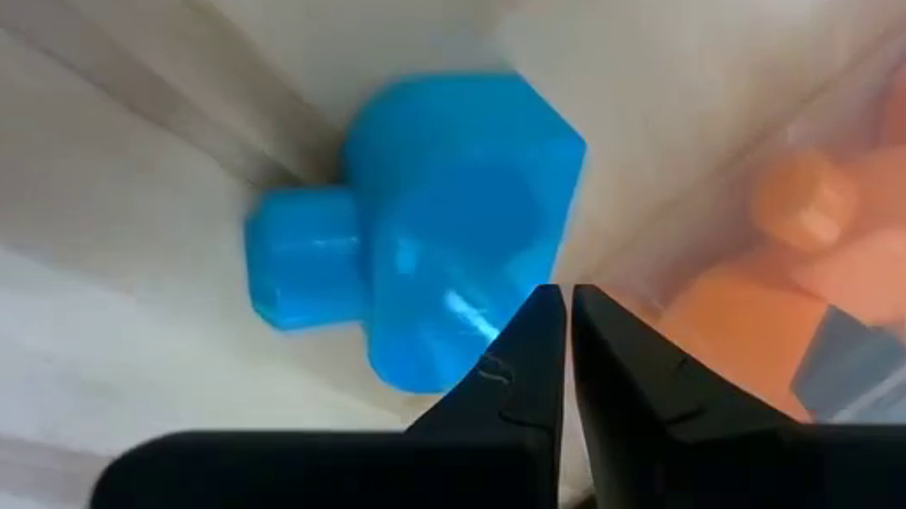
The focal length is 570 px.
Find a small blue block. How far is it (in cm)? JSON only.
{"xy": [439, 222], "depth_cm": 10.2}
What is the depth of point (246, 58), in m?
0.103
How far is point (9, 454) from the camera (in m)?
0.132
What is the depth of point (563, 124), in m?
0.111
